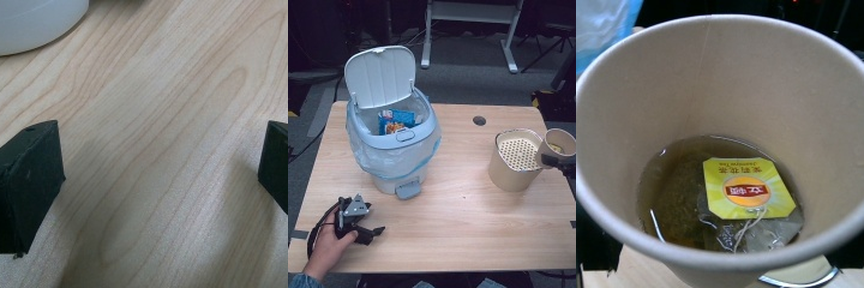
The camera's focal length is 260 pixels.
| pixel (710, 33) camera distance | 9.5 centimetres |
| pixel (727, 53) vs pixel (849, 17) farther | pixel (849, 17) |
| d(pixel (673, 31), pixel (710, 33)) | 1.4 centimetres |
| pixel (775, 12) camera depth | 188.4 centimetres |
| foreground pick, pixel (718, 42) vs pixel (862, 20) | pixel (718, 42) |
